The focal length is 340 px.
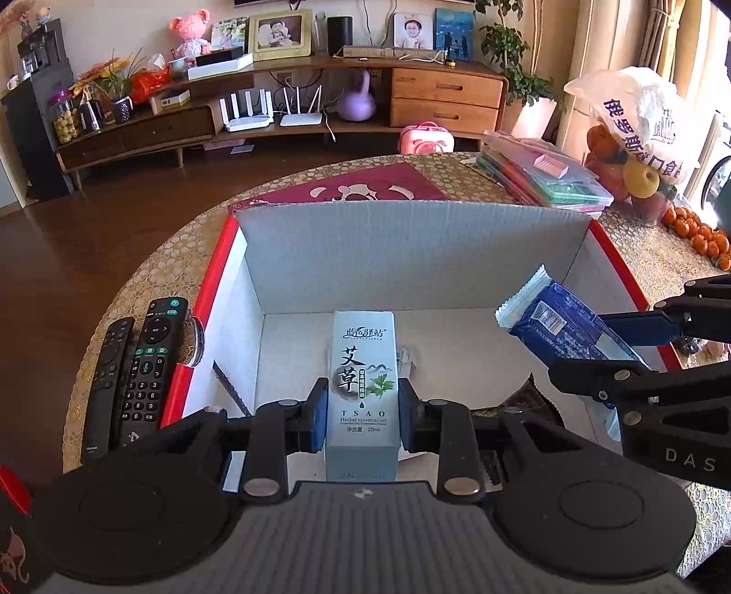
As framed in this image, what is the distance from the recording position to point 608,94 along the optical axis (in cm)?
32.8

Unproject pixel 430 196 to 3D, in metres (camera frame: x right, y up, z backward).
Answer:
(0.081, 0.129, -0.390)

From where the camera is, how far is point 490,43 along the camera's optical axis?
1.214m

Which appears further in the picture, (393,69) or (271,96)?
(271,96)

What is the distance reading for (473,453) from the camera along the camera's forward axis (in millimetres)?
69

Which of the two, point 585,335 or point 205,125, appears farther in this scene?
point 205,125

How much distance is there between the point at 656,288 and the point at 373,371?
430 mm

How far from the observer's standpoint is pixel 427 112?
1.345m

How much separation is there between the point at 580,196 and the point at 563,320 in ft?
1.070

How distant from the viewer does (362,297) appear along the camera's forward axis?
285mm

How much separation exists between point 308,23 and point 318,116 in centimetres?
52.4

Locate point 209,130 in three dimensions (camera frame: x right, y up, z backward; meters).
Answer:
(-0.741, 0.845, -1.388)

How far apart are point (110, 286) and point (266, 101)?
1128mm

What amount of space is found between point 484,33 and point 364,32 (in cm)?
60.3

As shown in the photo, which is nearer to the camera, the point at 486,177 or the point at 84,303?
the point at 486,177

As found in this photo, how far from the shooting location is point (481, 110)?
1.313 metres

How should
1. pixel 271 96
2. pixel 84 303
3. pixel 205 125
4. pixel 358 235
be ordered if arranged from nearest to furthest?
pixel 358 235, pixel 84 303, pixel 205 125, pixel 271 96

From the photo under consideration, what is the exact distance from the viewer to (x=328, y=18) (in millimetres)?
1194

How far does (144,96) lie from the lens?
1.256 m

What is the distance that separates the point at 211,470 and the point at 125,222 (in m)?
1.684

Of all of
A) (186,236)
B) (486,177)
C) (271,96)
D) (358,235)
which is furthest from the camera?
(271,96)

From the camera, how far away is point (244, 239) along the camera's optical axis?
0.747ft

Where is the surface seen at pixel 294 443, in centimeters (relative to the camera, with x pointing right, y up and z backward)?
(-2.0, -4.2, -9.6)
